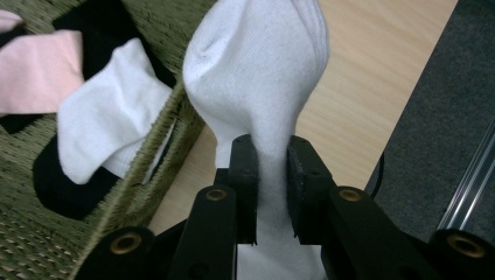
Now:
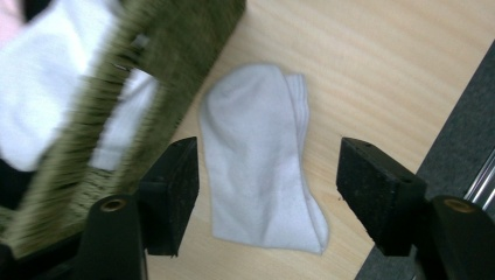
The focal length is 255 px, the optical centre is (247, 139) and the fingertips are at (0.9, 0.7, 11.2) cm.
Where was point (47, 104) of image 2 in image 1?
[100, 136]
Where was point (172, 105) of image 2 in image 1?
[189, 137]
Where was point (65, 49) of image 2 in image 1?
[112, 97]
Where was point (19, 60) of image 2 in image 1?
[81, 105]
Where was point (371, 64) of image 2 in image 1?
[330, 105]
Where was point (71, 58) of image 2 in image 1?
[116, 103]
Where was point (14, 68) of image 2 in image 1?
[77, 111]
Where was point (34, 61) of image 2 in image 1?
[92, 105]
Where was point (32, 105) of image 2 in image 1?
[89, 136]
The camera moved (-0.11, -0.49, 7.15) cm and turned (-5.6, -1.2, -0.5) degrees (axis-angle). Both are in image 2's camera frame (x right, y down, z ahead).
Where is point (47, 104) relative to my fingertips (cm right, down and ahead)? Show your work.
In image 1: (100, 136)
Lens distortion: small
Corrected for the turn = (100, 136) rotated by (5.6, 1.2, 0.5) degrees = (106, 110)
Parallax in x = 106 - 47 = 59 px
Pixels from centre = 106 - 247 = -141 px
Depth = (focal length * move right - pixels from centre * move ahead) / parallax = (255 * (-0.11) - (-141) * 7.15) / 59 = (-28.05 - (-1008.15)) / 59 = 980.1 / 59 = 16.6 cm
Right of the camera: about -13.2 cm
Down from the camera: about -2.3 cm
Offset = (right, down, depth) - fingertips = (-13.2, -2.3, 16.6) - (0.9, 0.7, 11.2) = (-14.1, -3.0, 5.4) cm
Between the fingers? no
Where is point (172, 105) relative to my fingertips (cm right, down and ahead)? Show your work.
In image 1: (189, 137)
Lens distortion: small
Corrected for the turn = (189, 137) rotated by (5.6, 1.2, 0.5) degrees = (194, 112)
Parallax in x = 194 - 172 = 22 px
Pixels from centre = 194 - 247 = -53 px
Depth = (focal length * move right - pixels from centre * move ahead) / parallax = (255 * (-0.11) - (-53) * 7.15) / 22 = (-28.05 - (-378.95)) / 22 = 350.9 / 22 = 15.9 cm
Right of the camera = (x - centre x) * depth / focal length = (172 - 247) * 15.9 / 255 = -4.7 cm
Down from the camera = (y - centre y) * depth / focal length = (105 - 139) * 15.9 / 255 = -2.1 cm
Offset = (right, down, depth) - fingertips = (-4.7, -2.1, 15.9) - (0.9, 0.7, 11.2) = (-5.6, -2.8, 4.7) cm
Between the fingers? no
